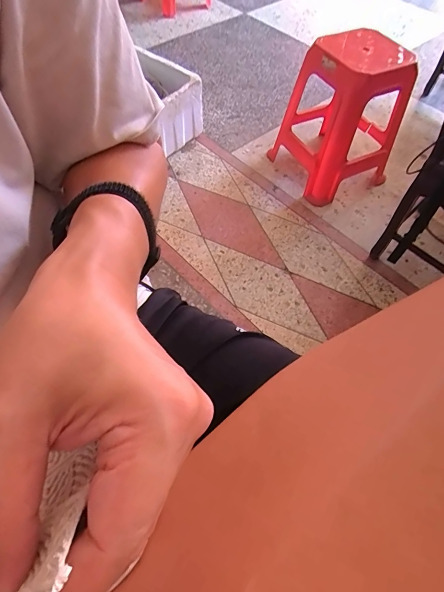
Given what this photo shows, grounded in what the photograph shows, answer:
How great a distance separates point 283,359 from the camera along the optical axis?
1.274 ft

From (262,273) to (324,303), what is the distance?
8.82 inches

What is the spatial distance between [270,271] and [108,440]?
1077mm

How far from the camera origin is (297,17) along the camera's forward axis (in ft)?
6.411

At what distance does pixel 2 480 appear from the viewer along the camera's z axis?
0.118m

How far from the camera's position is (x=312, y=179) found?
1.247 metres

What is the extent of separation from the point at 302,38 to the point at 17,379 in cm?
228.1

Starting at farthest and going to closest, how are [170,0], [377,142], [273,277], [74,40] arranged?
[170,0] → [377,142] → [273,277] → [74,40]

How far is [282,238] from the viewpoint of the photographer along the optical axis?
1.258 m

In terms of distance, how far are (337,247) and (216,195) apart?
0.501m

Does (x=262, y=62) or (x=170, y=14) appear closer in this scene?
(x=262, y=62)

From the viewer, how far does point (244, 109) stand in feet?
5.205

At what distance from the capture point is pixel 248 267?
1.188 metres

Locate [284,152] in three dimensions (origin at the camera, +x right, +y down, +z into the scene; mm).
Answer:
(248, -573, 1384)

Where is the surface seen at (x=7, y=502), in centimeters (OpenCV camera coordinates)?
(-7.2, 7.0, 11.7)

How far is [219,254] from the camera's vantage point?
1.233 meters

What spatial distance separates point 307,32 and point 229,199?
124.4 centimetres

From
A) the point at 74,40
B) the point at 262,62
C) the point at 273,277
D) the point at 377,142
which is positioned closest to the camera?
the point at 74,40

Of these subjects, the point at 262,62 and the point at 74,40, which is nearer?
the point at 74,40

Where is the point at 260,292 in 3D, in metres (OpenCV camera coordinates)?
(0.128, -0.011, 1.168)

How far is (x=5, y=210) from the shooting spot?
0.224 m

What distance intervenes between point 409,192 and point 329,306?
40.7 cm

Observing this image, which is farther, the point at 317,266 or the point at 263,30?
the point at 263,30
